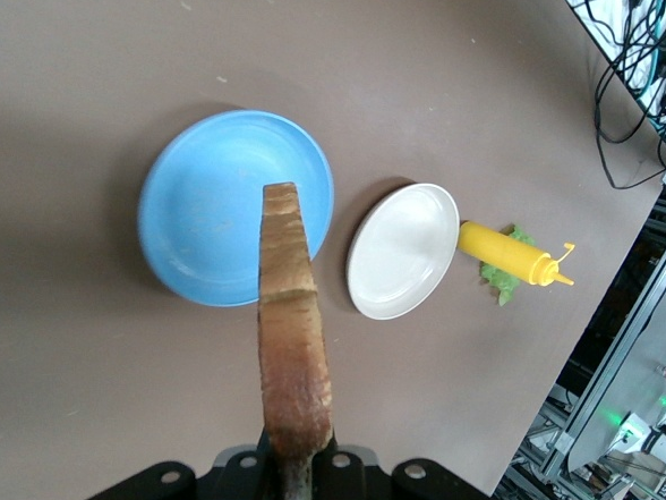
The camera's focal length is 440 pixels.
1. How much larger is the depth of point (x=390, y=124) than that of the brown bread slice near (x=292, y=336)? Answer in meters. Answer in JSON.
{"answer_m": 0.409}
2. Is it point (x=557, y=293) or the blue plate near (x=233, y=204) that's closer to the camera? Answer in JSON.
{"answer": "blue plate near (x=233, y=204)"}
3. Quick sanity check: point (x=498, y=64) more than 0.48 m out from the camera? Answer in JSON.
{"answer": true}
